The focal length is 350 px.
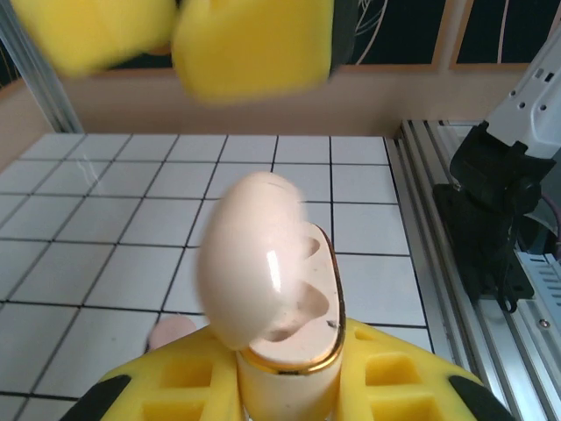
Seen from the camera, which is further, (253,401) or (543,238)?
(543,238)

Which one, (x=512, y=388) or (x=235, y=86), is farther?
(x=512, y=388)

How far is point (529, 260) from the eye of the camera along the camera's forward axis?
42.9cm

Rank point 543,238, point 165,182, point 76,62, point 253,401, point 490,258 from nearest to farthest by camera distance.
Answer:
point 253,401 → point 76,62 → point 490,258 → point 543,238 → point 165,182

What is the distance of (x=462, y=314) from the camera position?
0.38m

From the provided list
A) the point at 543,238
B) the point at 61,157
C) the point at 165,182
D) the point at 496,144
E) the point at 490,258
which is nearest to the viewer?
the point at 496,144

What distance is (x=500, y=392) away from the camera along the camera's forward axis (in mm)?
321

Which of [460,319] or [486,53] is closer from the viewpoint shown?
[460,319]

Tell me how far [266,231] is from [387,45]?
25.68 inches

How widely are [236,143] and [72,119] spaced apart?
395mm

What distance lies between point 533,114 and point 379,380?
35.9 centimetres

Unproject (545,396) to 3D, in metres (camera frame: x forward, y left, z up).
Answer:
(0.319, -0.247, -0.170)

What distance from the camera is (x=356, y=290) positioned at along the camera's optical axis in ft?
1.34

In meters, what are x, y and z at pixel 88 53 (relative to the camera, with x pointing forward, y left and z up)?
(0.088, 0.049, 0.041)

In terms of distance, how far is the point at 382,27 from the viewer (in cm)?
59.0

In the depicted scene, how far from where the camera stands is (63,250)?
481mm

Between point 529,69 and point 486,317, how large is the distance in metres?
0.26

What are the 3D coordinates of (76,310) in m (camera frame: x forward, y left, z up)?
(0.408, 0.240, -0.117)

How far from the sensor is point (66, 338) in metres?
0.38

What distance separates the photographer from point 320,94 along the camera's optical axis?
0.68 metres

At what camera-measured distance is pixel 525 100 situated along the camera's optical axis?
0.33 meters

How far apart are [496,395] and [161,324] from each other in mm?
336

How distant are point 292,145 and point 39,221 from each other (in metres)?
0.43
